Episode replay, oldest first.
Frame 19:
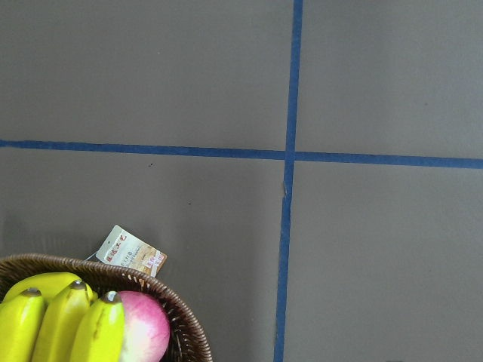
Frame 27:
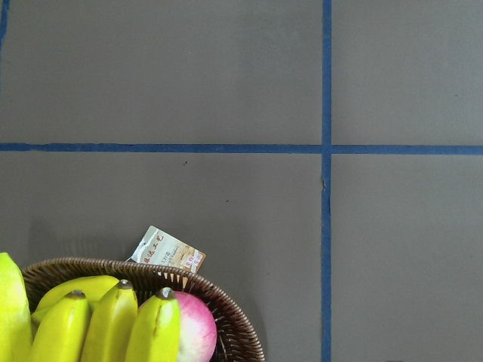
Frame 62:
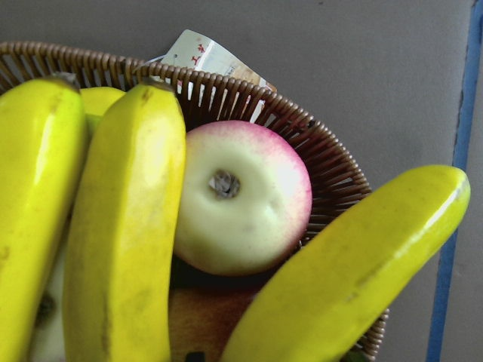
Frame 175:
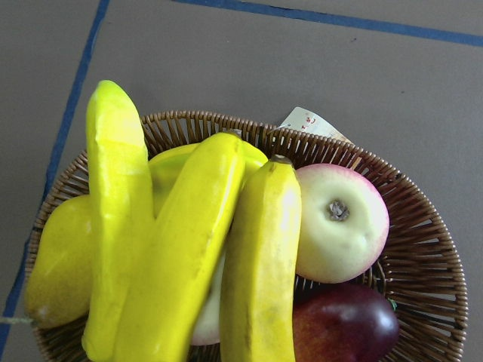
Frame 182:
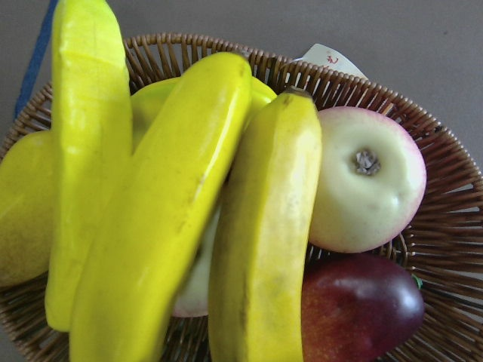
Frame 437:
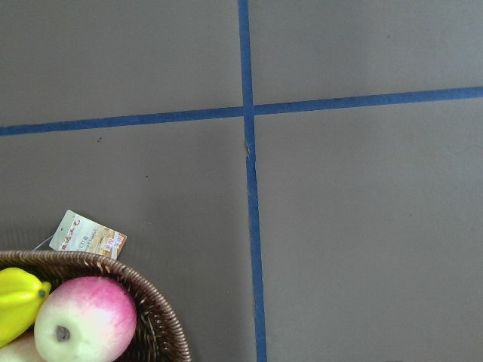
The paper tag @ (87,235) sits 0.360 m from the camera.
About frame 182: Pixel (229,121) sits 0.148 m from the camera.
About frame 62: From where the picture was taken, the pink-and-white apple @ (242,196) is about 0.152 m away.
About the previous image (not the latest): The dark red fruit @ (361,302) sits 0.178 m from the camera.
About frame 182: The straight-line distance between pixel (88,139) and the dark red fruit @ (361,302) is 0.155 m.
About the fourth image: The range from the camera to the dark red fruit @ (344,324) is 0.218 m.
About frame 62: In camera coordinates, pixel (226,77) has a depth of 0.188 m.
